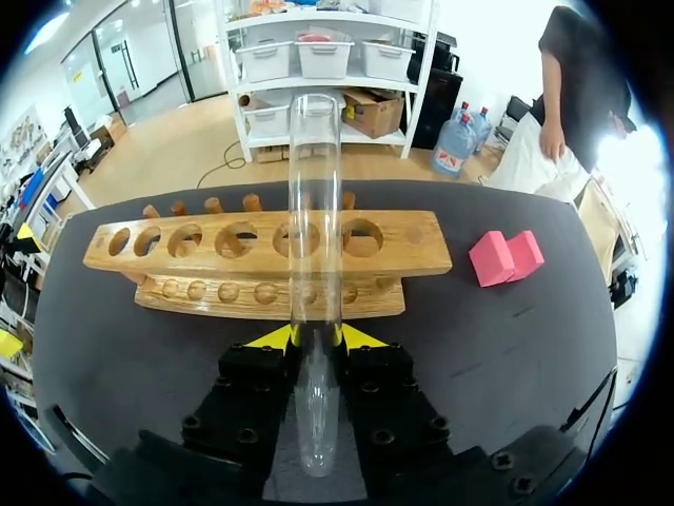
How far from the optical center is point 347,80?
98.4 cm

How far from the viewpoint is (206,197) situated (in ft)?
0.749

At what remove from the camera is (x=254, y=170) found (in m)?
1.425

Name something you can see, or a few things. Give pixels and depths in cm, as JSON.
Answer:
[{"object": "wooden rack", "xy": [411, 237], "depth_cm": 10.2}, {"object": "pink block", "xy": [506, 256], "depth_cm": 15.2}, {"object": "test tube", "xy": [314, 265], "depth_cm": 8.9}]

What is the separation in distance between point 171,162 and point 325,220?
211.1cm

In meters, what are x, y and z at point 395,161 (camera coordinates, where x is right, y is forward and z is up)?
(0.519, 1.469, 0.602)

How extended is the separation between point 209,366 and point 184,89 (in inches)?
139.42

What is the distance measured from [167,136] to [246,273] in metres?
2.726

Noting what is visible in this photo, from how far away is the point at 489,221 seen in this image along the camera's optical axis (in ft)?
0.726

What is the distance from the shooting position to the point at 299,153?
0.096 m

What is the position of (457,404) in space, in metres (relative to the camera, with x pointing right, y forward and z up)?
(0.109, 0.121, -0.129)

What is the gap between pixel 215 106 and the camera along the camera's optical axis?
2.116 metres

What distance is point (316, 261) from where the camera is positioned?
8.9 centimetres

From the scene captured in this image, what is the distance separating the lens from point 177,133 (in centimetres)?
183.7

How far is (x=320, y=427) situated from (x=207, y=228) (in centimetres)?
11.2

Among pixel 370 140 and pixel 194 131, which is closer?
pixel 370 140

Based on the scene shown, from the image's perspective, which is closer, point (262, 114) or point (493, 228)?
point (493, 228)

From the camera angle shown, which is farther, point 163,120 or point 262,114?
point 163,120
